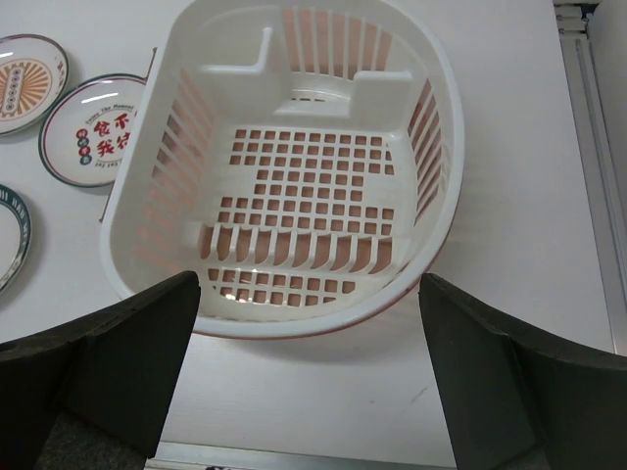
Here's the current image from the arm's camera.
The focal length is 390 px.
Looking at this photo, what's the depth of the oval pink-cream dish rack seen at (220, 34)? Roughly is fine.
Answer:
19 in.
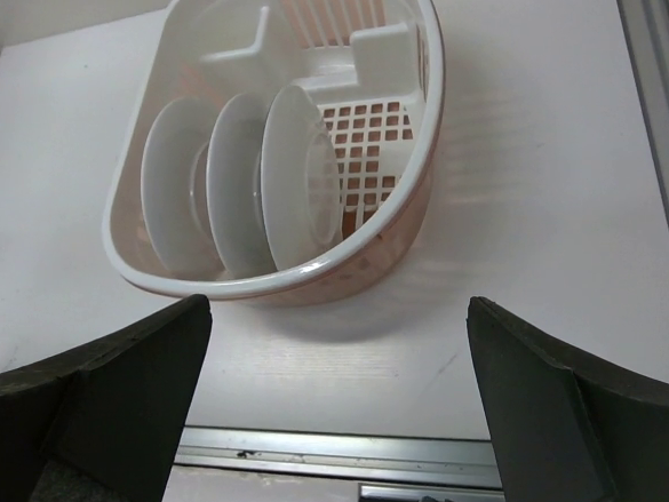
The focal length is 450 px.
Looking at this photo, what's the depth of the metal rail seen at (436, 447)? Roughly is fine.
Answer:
17 in.
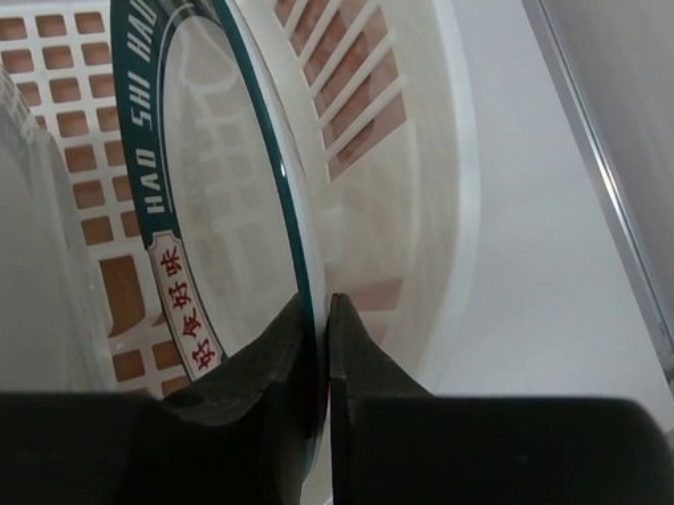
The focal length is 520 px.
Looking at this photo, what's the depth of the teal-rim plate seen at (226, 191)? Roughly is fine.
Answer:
8 in.
